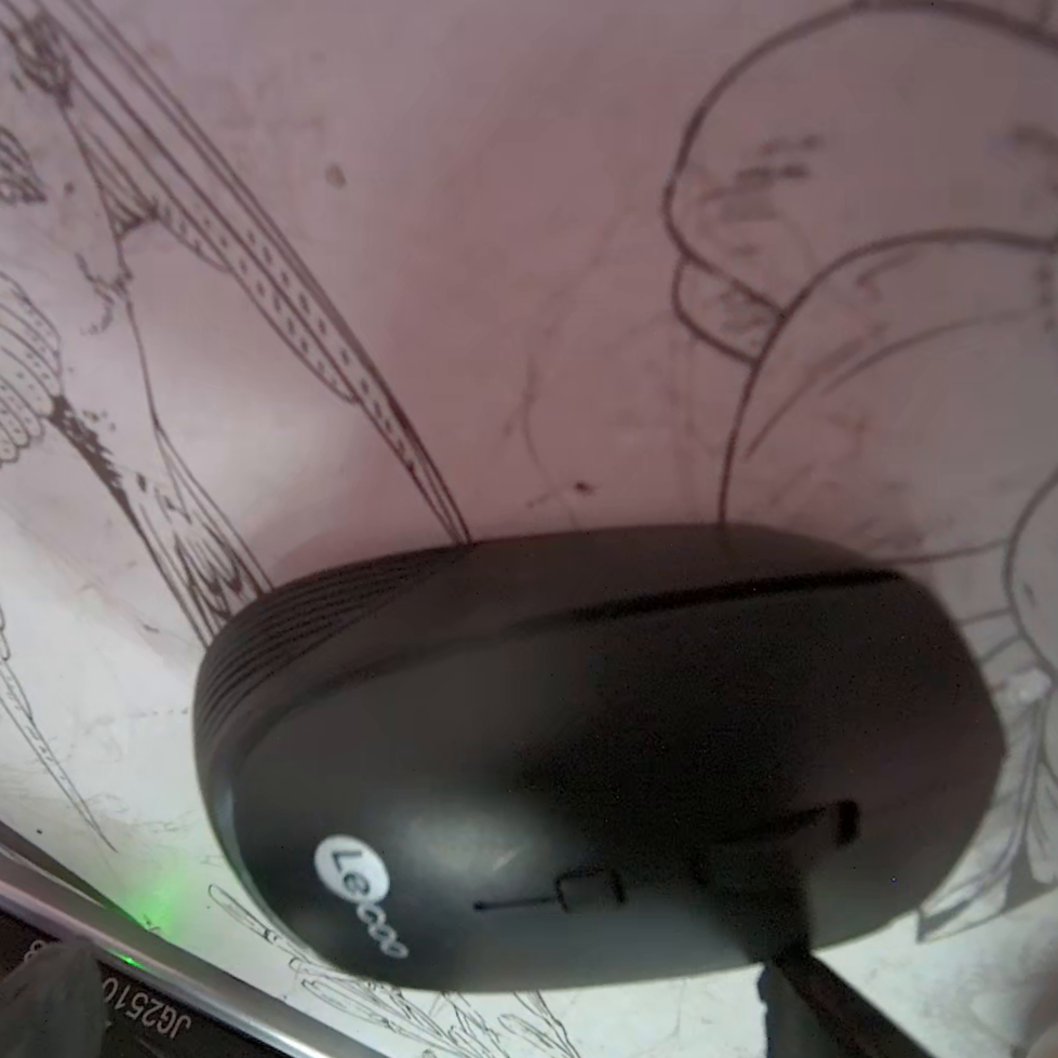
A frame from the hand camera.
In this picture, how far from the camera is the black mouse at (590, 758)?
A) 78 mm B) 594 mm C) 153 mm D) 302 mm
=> A
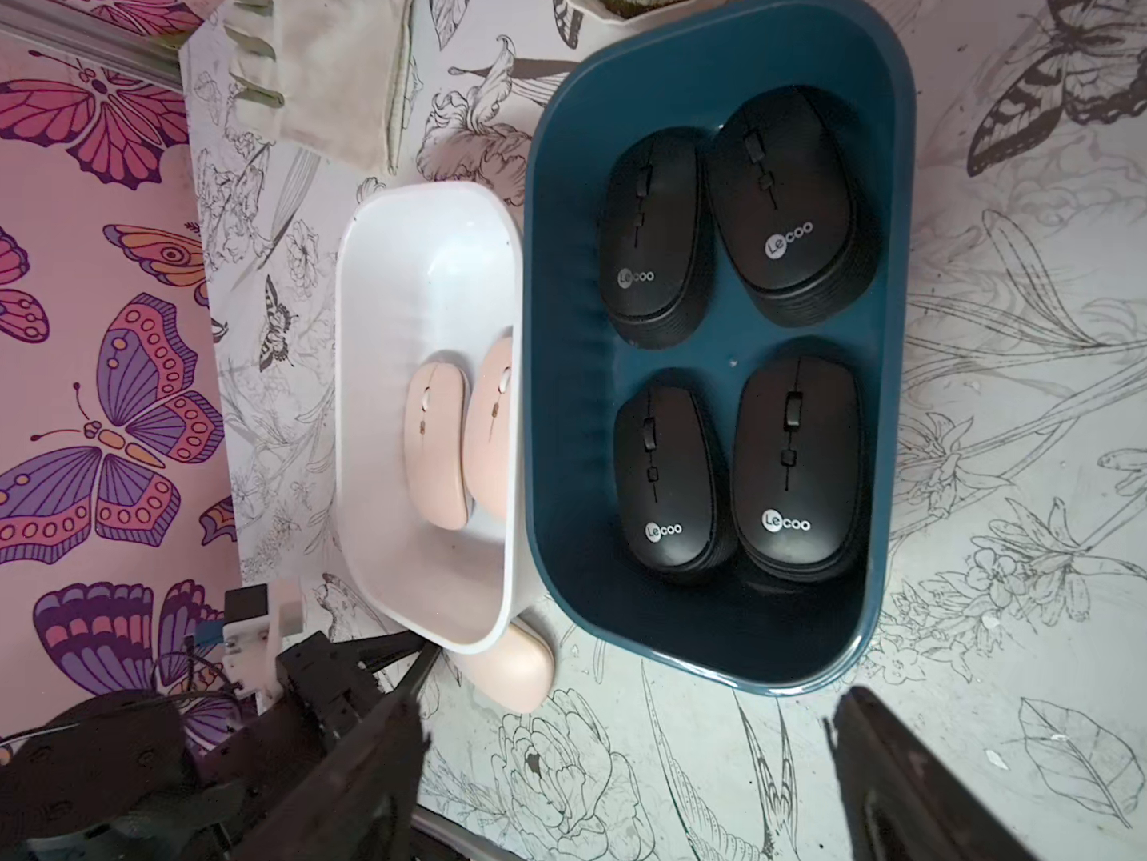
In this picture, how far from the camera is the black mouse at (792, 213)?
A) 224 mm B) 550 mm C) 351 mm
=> A
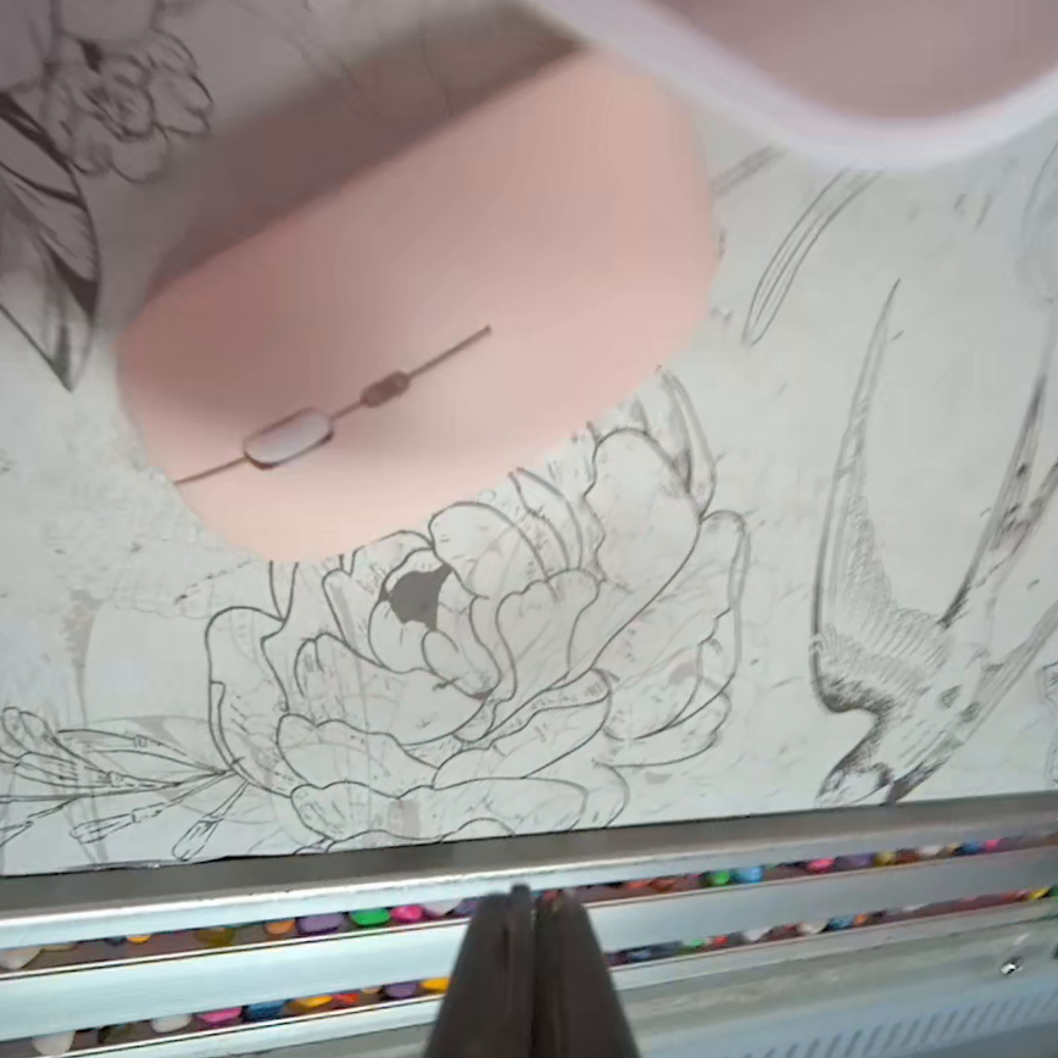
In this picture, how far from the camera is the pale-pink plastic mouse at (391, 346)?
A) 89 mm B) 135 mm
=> B
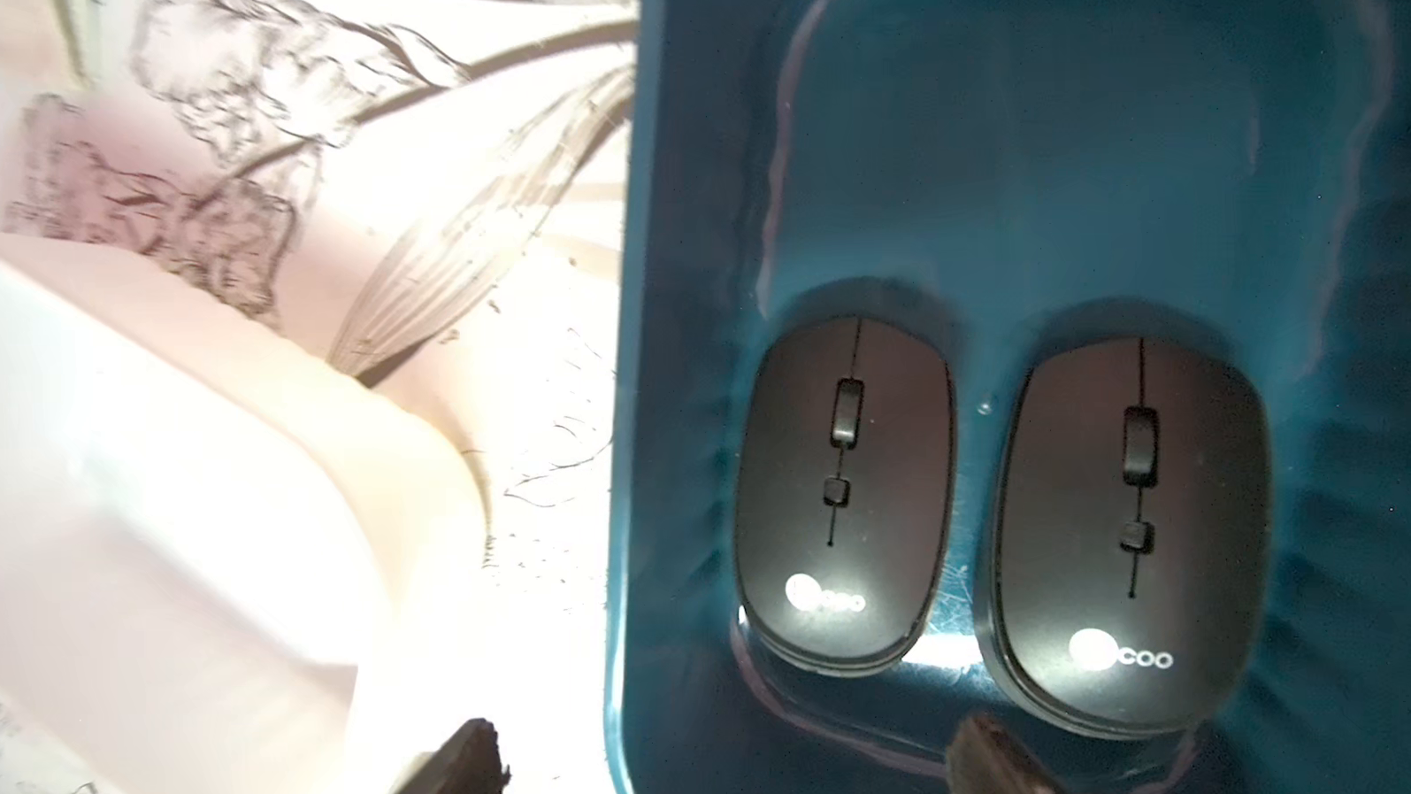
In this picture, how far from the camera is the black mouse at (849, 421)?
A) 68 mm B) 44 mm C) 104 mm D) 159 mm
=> D
